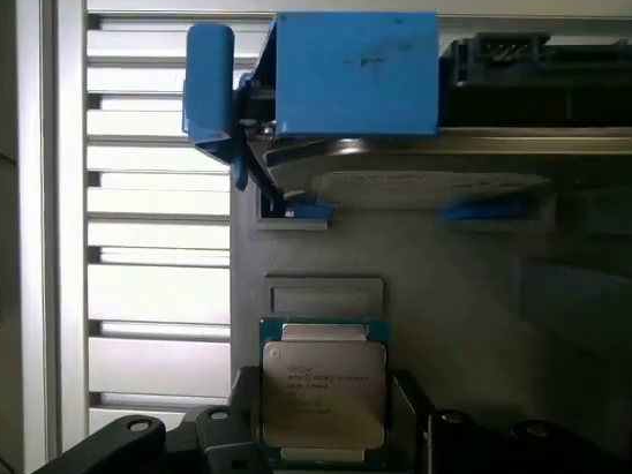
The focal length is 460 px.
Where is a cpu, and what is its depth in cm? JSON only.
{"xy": [325, 396], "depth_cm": 14.6}
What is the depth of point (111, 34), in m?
0.231
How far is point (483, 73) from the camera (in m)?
0.076
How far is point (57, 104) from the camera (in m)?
0.237
